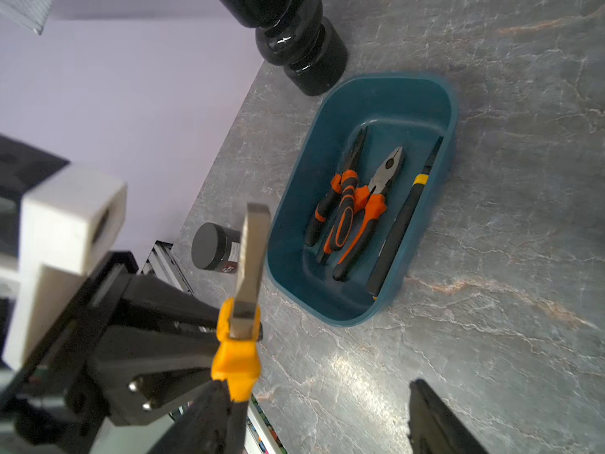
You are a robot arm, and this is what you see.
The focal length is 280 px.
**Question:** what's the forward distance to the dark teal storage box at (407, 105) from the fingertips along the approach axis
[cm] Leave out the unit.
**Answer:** 28.2

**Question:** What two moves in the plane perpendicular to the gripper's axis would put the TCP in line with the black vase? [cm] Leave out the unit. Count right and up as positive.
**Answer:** -2.1, 13.9

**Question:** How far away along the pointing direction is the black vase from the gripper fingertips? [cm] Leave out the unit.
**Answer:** 35.7

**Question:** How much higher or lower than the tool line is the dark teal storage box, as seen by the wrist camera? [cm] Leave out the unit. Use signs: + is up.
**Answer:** 7.5

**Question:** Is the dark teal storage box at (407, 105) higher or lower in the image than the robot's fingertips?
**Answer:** higher

